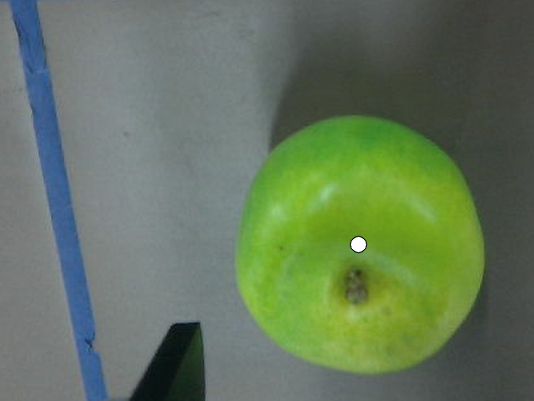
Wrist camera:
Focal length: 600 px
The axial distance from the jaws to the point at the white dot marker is 17 millimeters.
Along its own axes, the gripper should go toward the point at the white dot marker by 5 millimeters to the left and 19 millimeters up.
